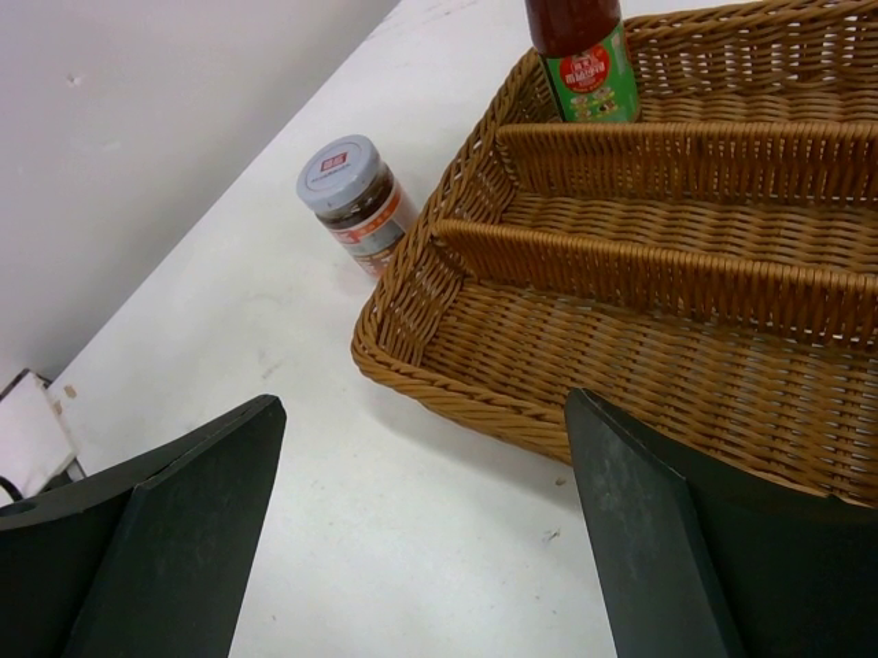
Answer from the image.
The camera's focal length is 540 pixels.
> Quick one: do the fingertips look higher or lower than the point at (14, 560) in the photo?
higher
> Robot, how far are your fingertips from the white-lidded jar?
236 millimeters
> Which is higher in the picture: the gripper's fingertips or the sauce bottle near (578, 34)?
the sauce bottle near (578, 34)
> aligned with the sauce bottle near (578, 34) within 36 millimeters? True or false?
false
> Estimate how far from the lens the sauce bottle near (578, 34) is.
299 millimeters
